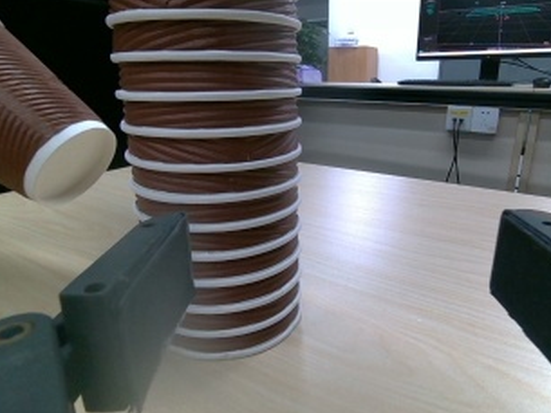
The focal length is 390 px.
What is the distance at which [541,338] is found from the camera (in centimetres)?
7.9

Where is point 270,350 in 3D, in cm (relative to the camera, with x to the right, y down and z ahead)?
(-0.2, 7.4, 20.2)

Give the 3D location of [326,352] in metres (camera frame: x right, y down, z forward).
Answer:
(0.026, 0.075, 0.197)

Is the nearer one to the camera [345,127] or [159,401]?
[159,401]

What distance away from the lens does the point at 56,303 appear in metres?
0.253

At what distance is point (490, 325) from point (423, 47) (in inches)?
68.51

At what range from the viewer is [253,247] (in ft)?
0.603

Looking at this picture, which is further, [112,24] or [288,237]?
[288,237]

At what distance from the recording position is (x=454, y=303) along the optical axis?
0.769 ft

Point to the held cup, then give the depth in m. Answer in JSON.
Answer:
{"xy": [11, 103], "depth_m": 0.219}

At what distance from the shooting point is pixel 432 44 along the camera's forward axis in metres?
1.650

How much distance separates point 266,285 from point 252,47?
0.109 m

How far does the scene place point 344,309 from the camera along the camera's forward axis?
234 mm

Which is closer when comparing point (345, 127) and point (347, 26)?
point (345, 127)

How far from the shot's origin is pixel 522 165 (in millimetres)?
1255

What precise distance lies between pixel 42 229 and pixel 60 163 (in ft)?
0.580

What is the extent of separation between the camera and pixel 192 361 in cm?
19.6

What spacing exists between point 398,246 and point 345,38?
460.3 cm
